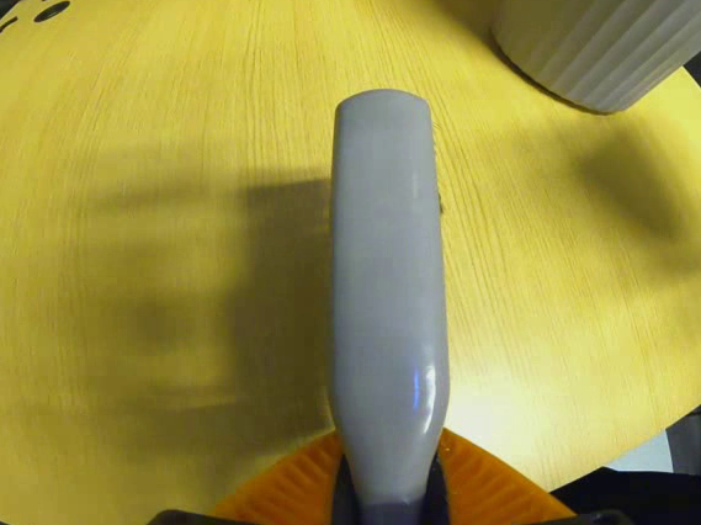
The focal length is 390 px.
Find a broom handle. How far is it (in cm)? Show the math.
Location: (386, 297)
Endpoints: (330, 390), (449, 390)
Size in the image = 449 − 330 = 119 px
Real size ≈ 3.0 cm
Depth = focal length × real size ÷ size in the image = 390 × 3.0 ÷ 119 = 9.8 cm
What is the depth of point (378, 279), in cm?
10.1
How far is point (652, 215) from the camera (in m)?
0.276
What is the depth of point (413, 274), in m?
0.101
